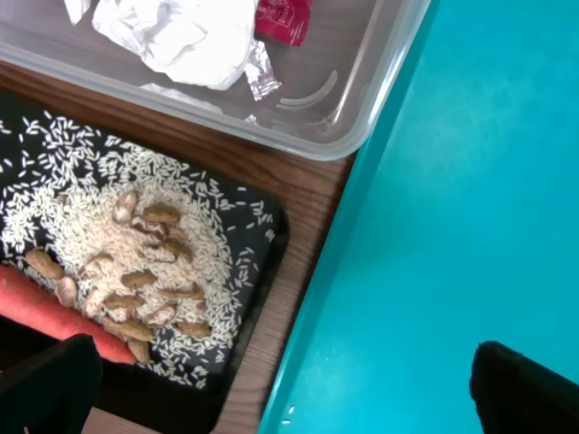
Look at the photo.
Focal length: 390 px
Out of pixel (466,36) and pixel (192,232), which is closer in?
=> pixel (466,36)
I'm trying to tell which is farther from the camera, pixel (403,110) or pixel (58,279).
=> pixel (58,279)
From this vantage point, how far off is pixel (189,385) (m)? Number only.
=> 0.303
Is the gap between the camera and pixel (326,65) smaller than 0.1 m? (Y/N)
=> N
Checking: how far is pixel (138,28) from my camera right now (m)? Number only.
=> 0.200
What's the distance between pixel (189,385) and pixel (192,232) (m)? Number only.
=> 0.125
